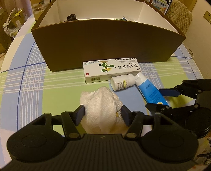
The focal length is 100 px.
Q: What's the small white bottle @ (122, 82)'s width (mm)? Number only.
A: 27
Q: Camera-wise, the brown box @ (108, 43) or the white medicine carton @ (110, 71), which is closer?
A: brown box
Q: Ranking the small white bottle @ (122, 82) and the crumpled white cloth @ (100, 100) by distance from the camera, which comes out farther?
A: small white bottle
